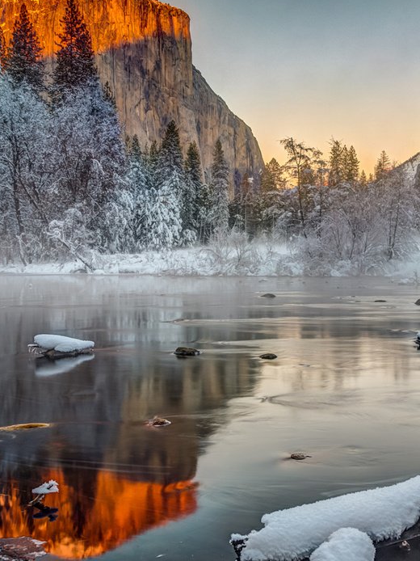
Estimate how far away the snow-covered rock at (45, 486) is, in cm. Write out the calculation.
Endpoints: (31, 491), (58, 485)
True size ≈ 19.8 cm
Apparent size = sqrt((58 - 31)^2 + (491 - 485)^2) = 28 px
Focal length ≈ 550 px
Depth = focal length * true size / apparent size = 550 * 19.8 / 28 = 388.9 cm
